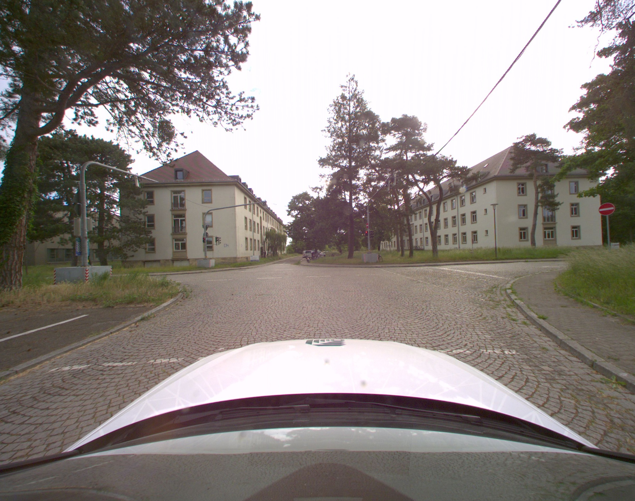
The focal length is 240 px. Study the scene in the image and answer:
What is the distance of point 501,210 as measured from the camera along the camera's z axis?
36713 millimetres

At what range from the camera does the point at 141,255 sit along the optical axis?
34.6 m

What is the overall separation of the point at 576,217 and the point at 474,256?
28.6 meters

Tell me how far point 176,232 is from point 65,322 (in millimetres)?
35487

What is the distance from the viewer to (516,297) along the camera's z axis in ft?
22.2

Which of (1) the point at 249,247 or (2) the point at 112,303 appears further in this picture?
(1) the point at 249,247

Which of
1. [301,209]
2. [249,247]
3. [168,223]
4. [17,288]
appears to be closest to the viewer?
[17,288]

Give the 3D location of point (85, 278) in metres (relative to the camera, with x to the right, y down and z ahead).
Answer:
(-11.01, 1.36, 11.06)

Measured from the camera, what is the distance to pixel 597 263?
649 cm

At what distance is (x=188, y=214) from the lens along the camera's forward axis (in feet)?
114

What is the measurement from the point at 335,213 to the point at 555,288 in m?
21.8

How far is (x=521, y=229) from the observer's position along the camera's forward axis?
3673cm

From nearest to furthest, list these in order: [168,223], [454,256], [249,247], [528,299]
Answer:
1. [528,299]
2. [454,256]
3. [168,223]
4. [249,247]

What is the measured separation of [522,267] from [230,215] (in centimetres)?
3360

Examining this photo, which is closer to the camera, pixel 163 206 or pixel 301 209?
pixel 163 206

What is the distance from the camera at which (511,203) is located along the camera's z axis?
3675 centimetres

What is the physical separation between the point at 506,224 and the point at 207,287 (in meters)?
42.8

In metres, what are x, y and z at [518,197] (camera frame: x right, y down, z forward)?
(30.40, -7.97, 36.82)

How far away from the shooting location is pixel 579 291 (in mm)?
6245

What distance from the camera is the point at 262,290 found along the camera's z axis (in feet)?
31.2

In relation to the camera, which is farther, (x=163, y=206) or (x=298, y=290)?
(x=163, y=206)

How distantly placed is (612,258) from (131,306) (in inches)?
507

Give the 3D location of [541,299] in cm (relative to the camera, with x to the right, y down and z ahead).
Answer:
(598, 136, 649)
